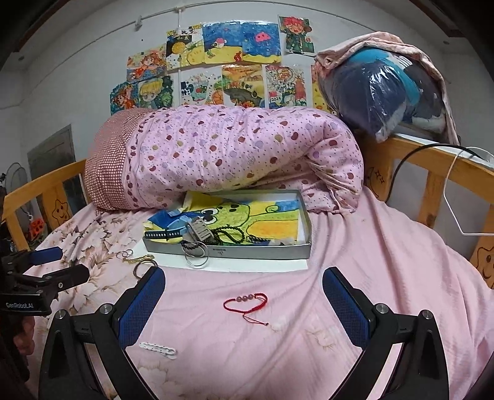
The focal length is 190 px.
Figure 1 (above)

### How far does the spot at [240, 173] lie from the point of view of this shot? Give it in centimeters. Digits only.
45.6

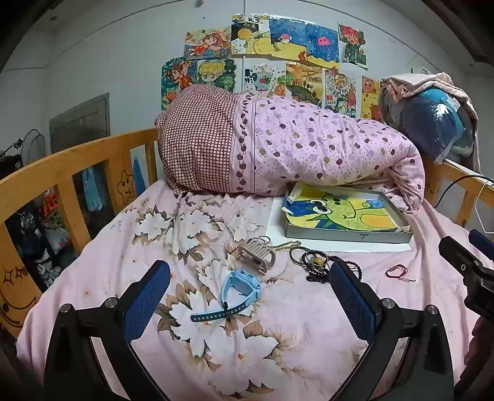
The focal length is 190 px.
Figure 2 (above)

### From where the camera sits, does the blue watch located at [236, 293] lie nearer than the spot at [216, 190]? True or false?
true

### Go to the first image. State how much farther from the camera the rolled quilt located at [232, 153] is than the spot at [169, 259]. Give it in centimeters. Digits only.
8.8

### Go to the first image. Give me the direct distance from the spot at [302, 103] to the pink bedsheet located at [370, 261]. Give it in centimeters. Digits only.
113.8

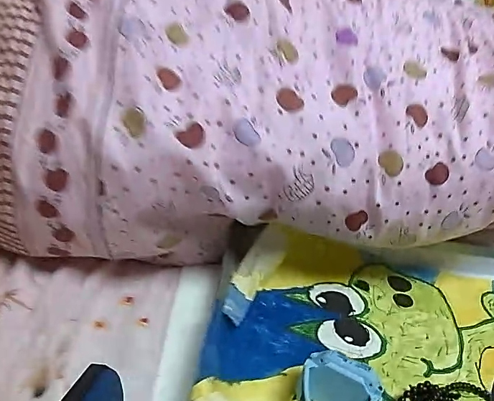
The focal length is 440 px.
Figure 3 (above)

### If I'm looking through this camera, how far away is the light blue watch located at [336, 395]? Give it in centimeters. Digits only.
24.9

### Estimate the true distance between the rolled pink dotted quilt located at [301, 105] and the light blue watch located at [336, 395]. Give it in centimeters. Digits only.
19.5

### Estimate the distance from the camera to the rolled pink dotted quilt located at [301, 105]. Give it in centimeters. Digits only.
30.1

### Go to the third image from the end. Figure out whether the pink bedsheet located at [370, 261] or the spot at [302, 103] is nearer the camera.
pink bedsheet located at [370, 261]

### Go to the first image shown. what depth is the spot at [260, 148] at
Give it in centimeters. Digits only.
42.3

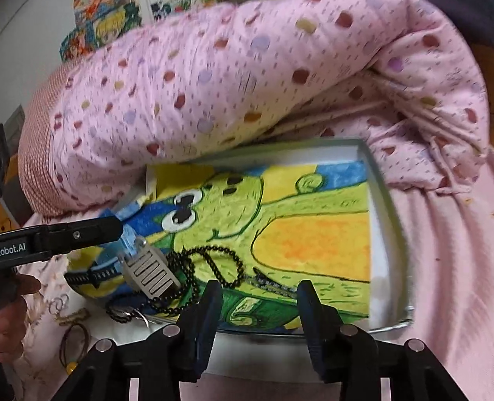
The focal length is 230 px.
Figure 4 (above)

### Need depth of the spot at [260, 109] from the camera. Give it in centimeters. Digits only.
23.8

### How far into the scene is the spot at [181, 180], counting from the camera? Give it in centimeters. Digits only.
36.1

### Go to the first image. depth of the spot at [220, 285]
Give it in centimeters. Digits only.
28.8

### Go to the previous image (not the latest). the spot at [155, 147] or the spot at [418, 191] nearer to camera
spot at [155, 147]

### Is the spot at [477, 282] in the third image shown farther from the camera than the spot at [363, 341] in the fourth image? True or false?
true

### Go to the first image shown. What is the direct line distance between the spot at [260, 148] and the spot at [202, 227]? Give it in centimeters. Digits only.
22.4

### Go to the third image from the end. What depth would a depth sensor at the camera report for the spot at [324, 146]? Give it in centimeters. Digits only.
49.6

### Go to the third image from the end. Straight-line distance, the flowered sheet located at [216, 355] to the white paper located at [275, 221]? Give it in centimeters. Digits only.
34.1

